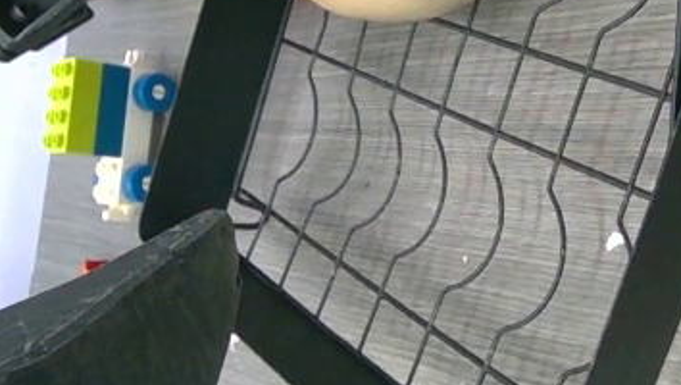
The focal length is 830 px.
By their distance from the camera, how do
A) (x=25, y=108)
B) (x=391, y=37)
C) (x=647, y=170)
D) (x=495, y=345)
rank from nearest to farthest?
1. (x=647, y=170)
2. (x=495, y=345)
3. (x=391, y=37)
4. (x=25, y=108)

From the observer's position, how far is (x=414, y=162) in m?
0.415

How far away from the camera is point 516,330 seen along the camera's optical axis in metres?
0.358

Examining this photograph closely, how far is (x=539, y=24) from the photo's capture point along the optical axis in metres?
0.341

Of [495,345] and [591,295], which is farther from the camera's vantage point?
[495,345]

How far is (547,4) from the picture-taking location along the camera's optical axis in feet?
1.077

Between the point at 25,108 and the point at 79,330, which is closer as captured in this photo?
the point at 79,330

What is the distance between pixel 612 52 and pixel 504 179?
0.081 m

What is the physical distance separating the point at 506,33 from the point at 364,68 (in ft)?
0.337

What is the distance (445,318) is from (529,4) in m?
0.149

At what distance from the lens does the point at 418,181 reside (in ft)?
1.349

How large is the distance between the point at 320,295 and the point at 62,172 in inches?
14.88

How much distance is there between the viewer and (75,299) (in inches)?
4.34

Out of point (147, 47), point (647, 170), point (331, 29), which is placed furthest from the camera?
point (147, 47)

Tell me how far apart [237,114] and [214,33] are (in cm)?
5.0

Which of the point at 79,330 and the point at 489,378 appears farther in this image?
the point at 489,378

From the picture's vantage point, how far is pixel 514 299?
0.359 m

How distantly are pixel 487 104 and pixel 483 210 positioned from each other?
48 mm

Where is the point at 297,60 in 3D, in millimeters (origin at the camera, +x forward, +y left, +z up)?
(482, 23, 75)

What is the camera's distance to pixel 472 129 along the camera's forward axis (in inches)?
15.07

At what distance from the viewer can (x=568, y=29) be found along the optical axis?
32.8 centimetres

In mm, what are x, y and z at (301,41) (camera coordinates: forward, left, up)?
(478, 20, 86)

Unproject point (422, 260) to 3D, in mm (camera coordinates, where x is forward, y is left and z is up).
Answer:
(406, -41, -33)
